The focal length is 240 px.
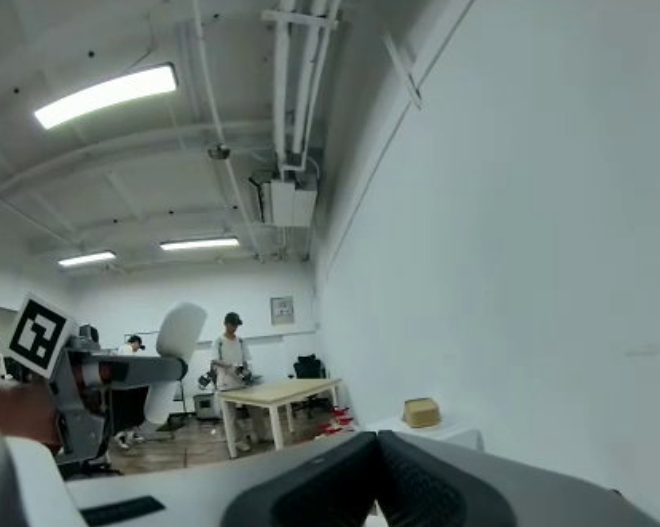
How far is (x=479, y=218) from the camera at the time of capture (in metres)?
0.62

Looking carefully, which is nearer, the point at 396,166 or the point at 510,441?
the point at 510,441

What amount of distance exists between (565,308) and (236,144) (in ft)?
10.41

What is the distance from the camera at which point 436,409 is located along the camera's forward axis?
59.5cm

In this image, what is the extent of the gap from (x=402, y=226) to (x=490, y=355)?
2.379 ft

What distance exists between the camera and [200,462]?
2.03 meters

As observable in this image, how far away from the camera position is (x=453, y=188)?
0.73 m

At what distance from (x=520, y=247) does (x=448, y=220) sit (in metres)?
0.32

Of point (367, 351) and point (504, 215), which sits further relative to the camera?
point (367, 351)

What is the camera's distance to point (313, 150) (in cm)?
290.0

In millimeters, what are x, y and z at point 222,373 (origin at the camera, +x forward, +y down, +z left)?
(2667, 1261, 1343)

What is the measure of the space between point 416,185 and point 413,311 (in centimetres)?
54.7

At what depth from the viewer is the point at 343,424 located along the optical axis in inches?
68.19

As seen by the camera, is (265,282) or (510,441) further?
(265,282)

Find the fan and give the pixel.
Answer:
(180, 335)

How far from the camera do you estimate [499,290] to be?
0.53m

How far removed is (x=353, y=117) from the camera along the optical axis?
2.09m

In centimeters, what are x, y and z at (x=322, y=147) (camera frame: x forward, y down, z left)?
(282.8, -137.0, 11.3)
